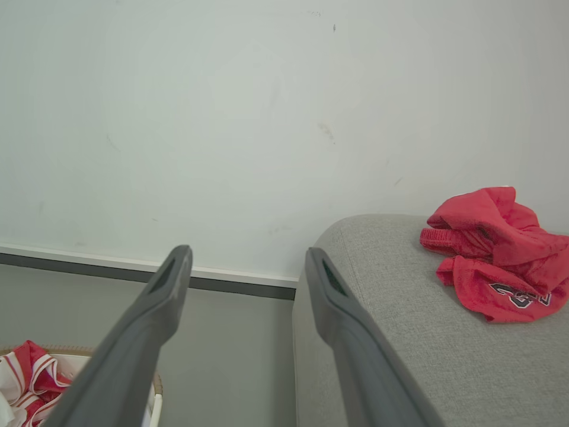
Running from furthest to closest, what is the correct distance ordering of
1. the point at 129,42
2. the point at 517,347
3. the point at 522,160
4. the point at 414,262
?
the point at 522,160
the point at 129,42
the point at 414,262
the point at 517,347

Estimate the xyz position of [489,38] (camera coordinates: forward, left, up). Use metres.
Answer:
(0.501, -0.327, 0.280)

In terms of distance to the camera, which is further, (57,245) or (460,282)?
(57,245)

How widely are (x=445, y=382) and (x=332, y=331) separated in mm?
213

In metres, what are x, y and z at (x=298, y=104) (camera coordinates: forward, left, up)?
(0.543, -0.022, 0.197)

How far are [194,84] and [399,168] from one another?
421 millimetres

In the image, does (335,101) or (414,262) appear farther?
(335,101)

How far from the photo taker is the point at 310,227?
66.0cm

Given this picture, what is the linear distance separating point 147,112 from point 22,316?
554 mm

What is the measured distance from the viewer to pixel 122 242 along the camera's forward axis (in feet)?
2.209

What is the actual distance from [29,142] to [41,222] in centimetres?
20.4

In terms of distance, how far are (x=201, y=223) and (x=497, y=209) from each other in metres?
0.530

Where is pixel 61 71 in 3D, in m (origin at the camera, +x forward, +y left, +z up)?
(0.501, 0.416, 0.268)

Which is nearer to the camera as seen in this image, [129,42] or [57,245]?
[129,42]

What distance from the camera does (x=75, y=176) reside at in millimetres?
593

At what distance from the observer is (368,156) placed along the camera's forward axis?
1.929 feet

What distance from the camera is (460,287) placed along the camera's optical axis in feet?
0.968

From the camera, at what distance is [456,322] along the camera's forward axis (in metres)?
0.275

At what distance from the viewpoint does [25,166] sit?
579 mm

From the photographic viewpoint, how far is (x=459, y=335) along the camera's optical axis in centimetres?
26.2

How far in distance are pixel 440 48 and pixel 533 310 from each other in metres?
0.427

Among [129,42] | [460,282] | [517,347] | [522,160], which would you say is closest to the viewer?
[517,347]

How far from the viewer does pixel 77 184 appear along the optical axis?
0.603 metres
